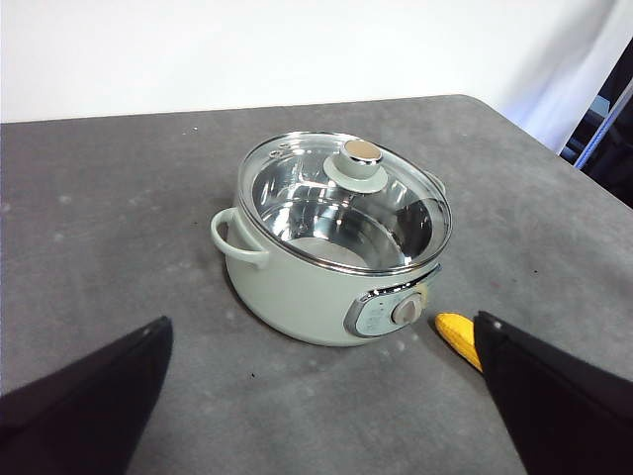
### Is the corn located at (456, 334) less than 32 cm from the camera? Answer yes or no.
No

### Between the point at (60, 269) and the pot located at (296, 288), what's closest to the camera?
The pot located at (296, 288)

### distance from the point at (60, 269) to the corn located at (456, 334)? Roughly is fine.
46 cm

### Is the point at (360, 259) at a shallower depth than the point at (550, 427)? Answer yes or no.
No

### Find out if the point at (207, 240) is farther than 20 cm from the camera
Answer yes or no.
Yes

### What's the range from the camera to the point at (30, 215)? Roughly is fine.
55 cm

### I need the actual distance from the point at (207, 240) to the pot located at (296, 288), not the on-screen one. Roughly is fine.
20 cm

